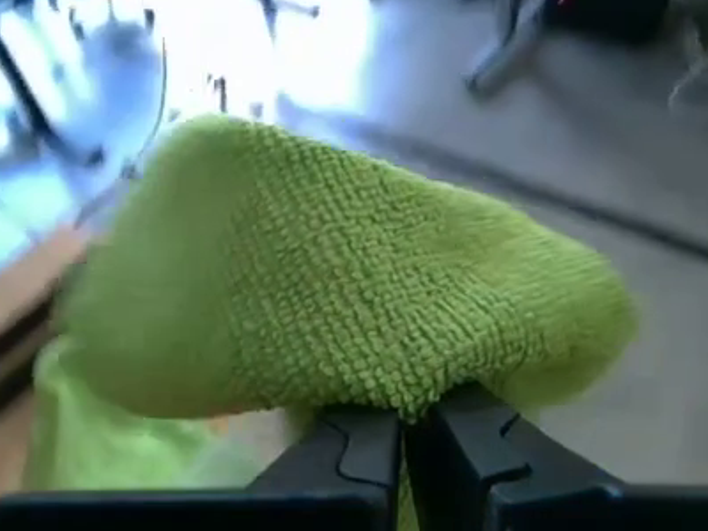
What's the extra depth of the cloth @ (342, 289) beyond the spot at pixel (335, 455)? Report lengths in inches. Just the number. 1.2
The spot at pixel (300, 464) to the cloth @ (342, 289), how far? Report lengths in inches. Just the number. 1.4
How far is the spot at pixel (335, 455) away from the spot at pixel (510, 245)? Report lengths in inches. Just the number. 2.3
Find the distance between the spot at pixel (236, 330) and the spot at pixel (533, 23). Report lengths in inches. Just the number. 121.0
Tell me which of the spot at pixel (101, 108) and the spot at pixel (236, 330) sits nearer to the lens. spot at pixel (236, 330)
